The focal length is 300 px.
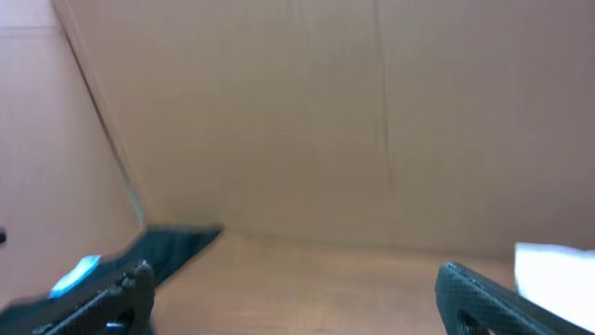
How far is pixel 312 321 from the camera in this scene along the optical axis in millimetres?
548

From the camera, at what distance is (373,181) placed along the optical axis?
0.644m

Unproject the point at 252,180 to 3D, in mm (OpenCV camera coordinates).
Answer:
(-109, 35, 776)

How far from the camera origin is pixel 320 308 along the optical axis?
57.4 centimetres

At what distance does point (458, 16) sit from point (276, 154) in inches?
17.23

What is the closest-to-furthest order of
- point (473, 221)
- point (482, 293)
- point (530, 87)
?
point (482, 293), point (530, 87), point (473, 221)

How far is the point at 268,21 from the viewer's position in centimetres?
57.9

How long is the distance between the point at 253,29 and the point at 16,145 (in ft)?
2.355

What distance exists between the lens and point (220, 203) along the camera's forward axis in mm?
869

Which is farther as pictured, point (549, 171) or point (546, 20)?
point (549, 171)

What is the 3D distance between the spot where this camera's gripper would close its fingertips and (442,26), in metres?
0.520

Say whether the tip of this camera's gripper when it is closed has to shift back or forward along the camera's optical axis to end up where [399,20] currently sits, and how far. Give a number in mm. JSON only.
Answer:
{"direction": "forward", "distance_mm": 403}

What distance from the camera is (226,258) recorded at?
79.4cm

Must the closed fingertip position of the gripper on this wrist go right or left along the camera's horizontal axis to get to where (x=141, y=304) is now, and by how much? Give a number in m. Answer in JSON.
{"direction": "left", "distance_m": 0.045}

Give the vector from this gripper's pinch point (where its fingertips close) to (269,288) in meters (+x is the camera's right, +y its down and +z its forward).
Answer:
(-0.055, 0.229, 0.558)

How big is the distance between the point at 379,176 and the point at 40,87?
94.6 centimetres

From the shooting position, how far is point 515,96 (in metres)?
0.483

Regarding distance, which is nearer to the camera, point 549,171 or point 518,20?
point 518,20

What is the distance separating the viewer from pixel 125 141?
0.944m

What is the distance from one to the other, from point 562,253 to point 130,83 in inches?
39.18

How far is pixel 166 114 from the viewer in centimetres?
80.5

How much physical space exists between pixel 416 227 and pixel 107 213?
972 mm

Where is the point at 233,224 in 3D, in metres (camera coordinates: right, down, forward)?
(-0.179, 0.172, 0.886)

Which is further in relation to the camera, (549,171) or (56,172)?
(56,172)

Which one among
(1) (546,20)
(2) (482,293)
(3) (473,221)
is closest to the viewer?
(2) (482,293)

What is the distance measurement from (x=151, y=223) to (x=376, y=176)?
84.2cm

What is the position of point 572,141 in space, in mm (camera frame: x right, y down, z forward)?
(447, -39, 481)
